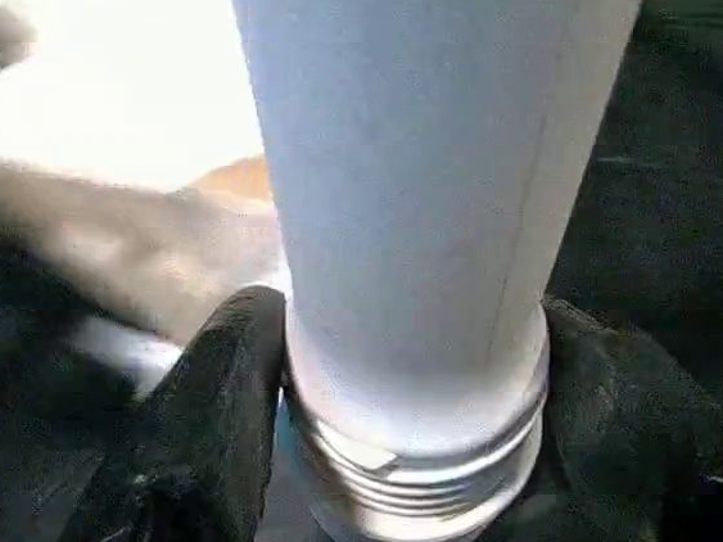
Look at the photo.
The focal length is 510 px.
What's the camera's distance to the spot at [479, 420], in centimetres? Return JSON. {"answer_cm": 8.2}
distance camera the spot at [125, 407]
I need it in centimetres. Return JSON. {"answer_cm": 14.8}
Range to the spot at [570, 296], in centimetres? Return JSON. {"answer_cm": 17.2}
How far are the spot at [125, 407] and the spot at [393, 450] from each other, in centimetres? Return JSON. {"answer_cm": 9.9}
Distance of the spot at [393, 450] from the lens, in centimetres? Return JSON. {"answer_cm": 8.3}
